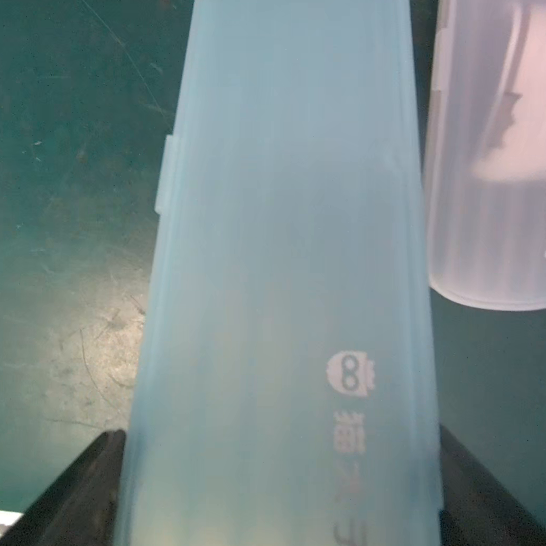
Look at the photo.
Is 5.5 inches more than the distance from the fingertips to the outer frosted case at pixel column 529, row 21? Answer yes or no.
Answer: no
